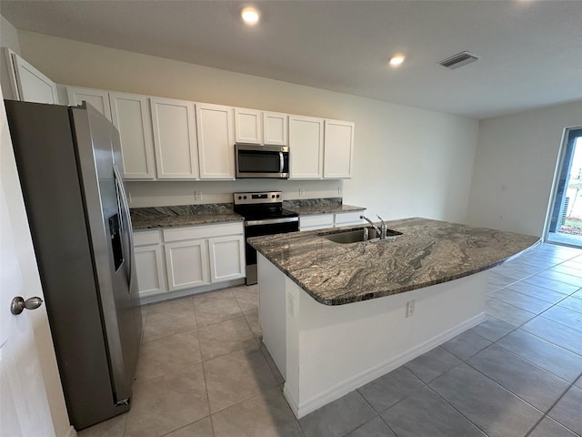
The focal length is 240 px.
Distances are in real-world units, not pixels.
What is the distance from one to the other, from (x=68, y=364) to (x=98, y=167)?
106 cm

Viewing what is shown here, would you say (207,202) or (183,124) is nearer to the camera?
(183,124)

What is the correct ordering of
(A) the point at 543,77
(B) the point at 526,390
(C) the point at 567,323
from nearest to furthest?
1. (B) the point at 526,390
2. (C) the point at 567,323
3. (A) the point at 543,77

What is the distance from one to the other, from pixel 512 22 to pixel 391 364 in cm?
295

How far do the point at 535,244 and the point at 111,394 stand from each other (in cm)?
301

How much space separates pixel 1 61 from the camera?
4.92 feet

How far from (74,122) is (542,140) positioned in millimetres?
7092

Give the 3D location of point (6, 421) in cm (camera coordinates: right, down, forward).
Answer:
(-89, 63, 74)

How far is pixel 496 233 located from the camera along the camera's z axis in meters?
2.07

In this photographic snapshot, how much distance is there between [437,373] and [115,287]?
221 centimetres

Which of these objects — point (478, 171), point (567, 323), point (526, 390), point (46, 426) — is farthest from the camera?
point (478, 171)

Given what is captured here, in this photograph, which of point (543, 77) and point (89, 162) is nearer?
point (89, 162)

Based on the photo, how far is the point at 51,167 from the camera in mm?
1132

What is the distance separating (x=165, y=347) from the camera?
6.52ft

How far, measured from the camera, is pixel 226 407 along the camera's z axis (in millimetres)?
1464

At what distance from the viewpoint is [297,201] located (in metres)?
3.73

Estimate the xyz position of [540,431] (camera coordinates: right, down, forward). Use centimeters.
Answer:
(140, 119, 133)

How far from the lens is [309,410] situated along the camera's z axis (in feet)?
4.64

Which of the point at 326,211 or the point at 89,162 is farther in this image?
the point at 326,211

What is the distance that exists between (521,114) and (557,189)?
1688mm

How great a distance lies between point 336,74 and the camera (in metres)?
3.10

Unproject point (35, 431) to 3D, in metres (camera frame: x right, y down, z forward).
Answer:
(-0.97, 0.81, 0.90)

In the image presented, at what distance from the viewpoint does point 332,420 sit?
138 centimetres
